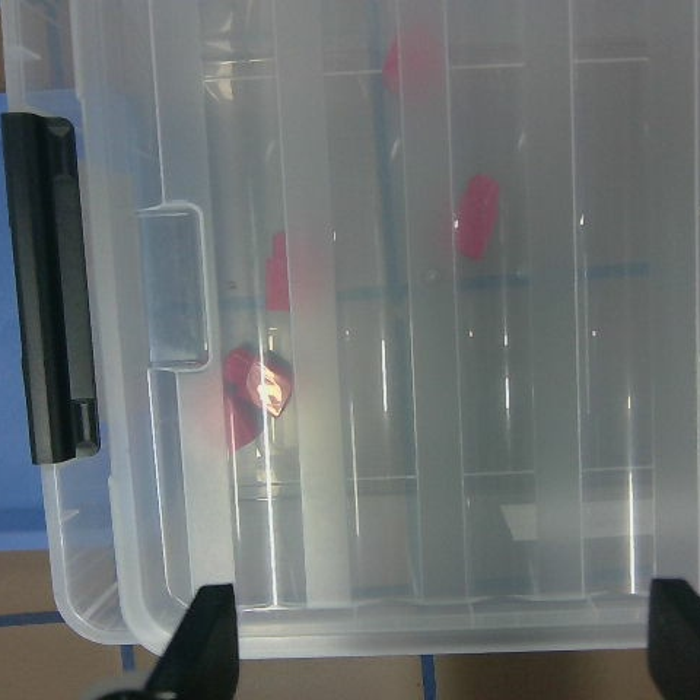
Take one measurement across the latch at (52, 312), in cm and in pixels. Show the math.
Actual size ≈ 17.0 cm
Edges: (36, 114), (65, 462)
Apparent size = √((65 − 36)² + (462 − 114)²) = 349 px
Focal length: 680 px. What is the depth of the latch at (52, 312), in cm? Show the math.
Depth = focal length × actual size ÷ apparent size = 680 × 17.0 ÷ 349 = 33.1 cm
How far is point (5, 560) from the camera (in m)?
0.513
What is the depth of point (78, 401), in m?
0.347
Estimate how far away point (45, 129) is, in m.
0.329
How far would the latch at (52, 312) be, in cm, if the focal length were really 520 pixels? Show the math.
Depth = focal length × actual size ÷ apparent size = 520 × 17.0 ÷ 349 = 25.3 cm
